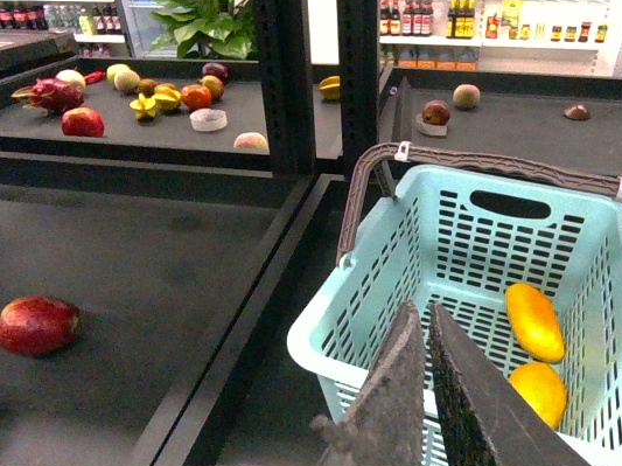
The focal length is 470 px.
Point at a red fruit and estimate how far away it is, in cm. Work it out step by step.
Position in the image: (37, 326)
Edges: (40, 296), (40, 356)
Size in pixels = 356 - 296 = 60 px
Real size ≈ 7.7 cm
Distance = focal length × real size / size in pixels = 470 × 7.7 / 60 = 60.3 cm
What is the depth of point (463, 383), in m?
0.07
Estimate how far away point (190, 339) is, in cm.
61.8
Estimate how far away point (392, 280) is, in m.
0.57
